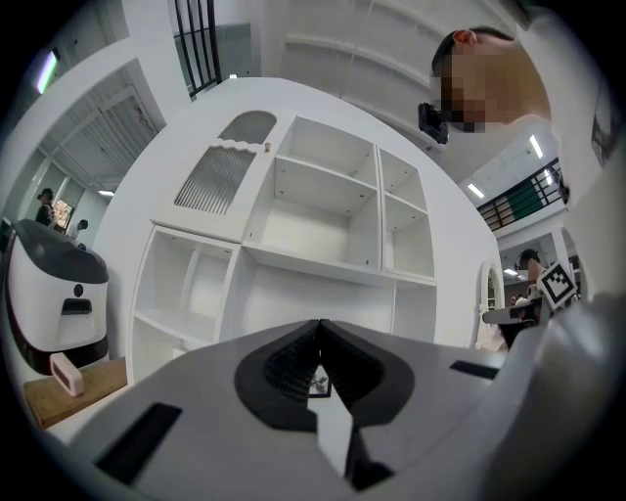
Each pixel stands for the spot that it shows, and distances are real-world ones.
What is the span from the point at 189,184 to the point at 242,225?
9.03 inches

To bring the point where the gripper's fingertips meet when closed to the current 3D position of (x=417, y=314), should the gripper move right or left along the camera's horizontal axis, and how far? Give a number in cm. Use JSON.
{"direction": "right", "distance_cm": 42.2}

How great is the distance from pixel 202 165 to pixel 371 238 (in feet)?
1.980

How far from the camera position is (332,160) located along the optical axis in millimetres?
742

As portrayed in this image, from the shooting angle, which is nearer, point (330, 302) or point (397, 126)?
point (330, 302)

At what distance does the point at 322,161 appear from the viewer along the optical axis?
0.759m

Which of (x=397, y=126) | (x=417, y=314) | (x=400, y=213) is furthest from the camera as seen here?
(x=397, y=126)

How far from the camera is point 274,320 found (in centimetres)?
57.9

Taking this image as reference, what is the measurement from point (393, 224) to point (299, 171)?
526 mm

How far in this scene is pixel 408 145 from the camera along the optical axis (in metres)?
1.217

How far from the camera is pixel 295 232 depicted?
0.647 meters

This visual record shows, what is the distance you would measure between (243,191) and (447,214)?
4.836 feet

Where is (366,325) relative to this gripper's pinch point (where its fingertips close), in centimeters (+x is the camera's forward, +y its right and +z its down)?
(53.0, 23.2, 30.8)

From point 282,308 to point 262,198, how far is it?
447 millimetres

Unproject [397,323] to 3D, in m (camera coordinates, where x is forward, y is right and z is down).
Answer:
(0.618, 0.395, 0.357)

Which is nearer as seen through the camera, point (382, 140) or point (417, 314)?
point (417, 314)

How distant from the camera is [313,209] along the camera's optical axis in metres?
0.695

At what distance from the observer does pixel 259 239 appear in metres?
0.556

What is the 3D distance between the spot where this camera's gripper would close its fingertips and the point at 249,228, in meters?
0.354

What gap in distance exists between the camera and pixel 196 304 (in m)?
0.522

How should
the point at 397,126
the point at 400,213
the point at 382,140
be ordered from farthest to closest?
the point at 397,126 → the point at 382,140 → the point at 400,213

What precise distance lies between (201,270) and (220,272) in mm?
94

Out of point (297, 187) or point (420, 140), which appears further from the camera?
point (420, 140)

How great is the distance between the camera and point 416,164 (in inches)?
43.55

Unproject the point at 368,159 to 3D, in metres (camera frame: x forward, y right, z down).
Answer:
(0.633, 0.255, -0.437)

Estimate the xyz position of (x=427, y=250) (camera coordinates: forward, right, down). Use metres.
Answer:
(0.537, 0.473, 0.001)

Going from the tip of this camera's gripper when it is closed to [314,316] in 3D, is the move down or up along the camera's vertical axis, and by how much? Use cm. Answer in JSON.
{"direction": "down", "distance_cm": 24.0}
